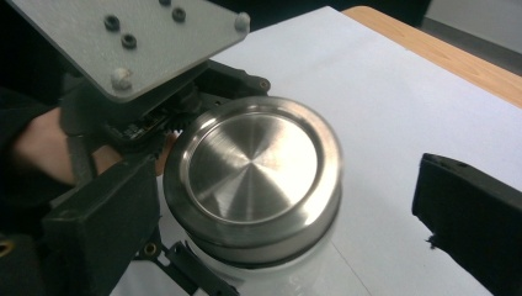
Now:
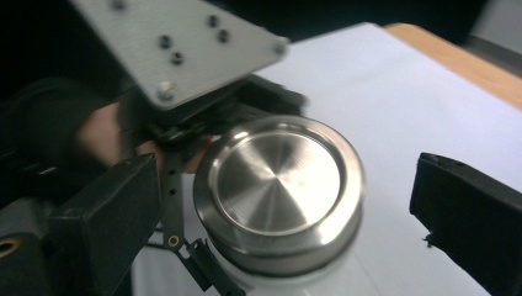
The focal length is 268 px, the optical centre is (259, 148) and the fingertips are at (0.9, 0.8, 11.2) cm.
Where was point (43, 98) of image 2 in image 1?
out of view
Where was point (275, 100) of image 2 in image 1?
[238, 86]
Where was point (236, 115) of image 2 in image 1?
[200, 105]
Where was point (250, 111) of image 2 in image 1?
[214, 100]
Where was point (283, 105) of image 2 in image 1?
[248, 91]
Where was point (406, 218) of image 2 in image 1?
[381, 199]
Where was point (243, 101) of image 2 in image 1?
[204, 91]
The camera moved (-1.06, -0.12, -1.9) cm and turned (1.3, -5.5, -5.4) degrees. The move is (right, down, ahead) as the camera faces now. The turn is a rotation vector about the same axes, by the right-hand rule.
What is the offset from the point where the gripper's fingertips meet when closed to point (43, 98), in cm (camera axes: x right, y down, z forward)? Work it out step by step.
Same point in image 1: out of view, so can't triangulate
Depth by eye ~ 22.0 cm
Right of the camera ~ -18.0 cm
Down from the camera ~ -4.2 cm
From the fingertips = (right, down, depth) - fingertips = (-18.0, -4.2, 22.0) - (0.9, 0.8, 11.2) = (-18.9, -5.0, 10.8) cm
Would closing now pinch that exact spot? no
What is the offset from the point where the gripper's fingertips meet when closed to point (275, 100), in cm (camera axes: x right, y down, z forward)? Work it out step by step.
Same point in image 1: (238, 86)
Lens distortion: small
Without the rotation = (238, 86) rotated by (-1.3, 5.5, 5.4) degrees = (269, 92)
Disparity in y = 92 - 100 = -8 px, too small to triangulate
Depth by eye ~ 16.8 cm
Right of the camera = (x - centre x) * depth / focal length = (275 - 259) * 16.8 / 268 = 1.0 cm
Down from the camera = (y - centre y) * depth / focal length = (100 - 148) * 16.8 / 268 = -3.0 cm
From the fingertips = (right, down, depth) - fingertips = (1.0, -3.0, 16.8) - (0.9, 0.8, 11.2) = (0.1, -3.8, 5.6) cm
Would closing now pinch that exact spot? no
